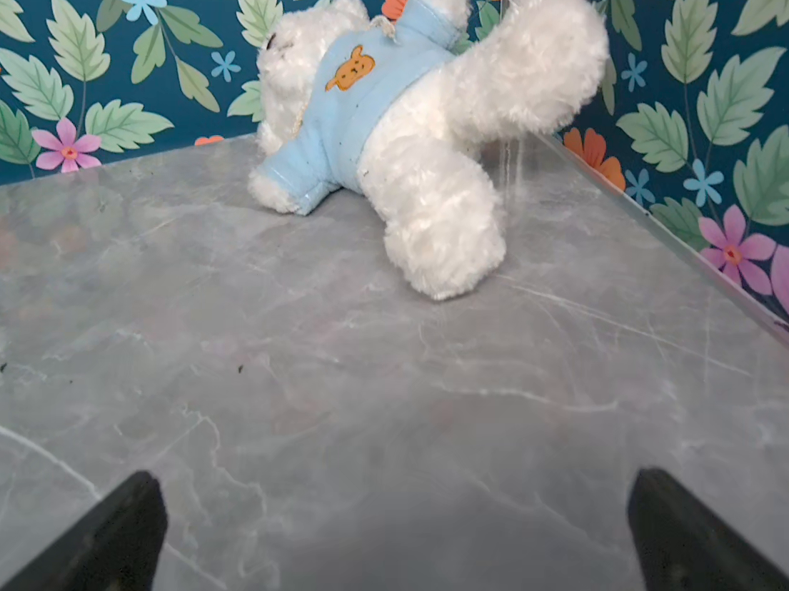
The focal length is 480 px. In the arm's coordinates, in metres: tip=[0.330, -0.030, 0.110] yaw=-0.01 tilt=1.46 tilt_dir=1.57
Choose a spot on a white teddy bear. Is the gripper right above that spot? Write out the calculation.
White teddy bear: at (383, 111)
Where the gripper would land: below the picture
Error right in the picture ~ -0.001 m
Error up in the picture ~ 0.252 m
Picture right, in the arm's axes = (cos(yaw), sin(yaw)) = (cos(-0.01), sin(-0.01)) = (1.000, -0.010)
Picture up, in the arm's axes = (-sin(yaw), cos(yaw)) = (0.010, 1.000)
Move = error right * picture right + error up * picture up = -0.001 * (1.000, -0.010) + 0.252 * (0.010, 1.000) = (0.002, 0.252) m
New position = tip + move = (0.330, -0.030) + (0.002, 0.252) = (0.332, 0.222) m
Distance to move = sqrt(0.002**2 + 0.252**2) = 0.252 m
Lined up (within 0.02 m)? 0.252 >= 0.02, so no
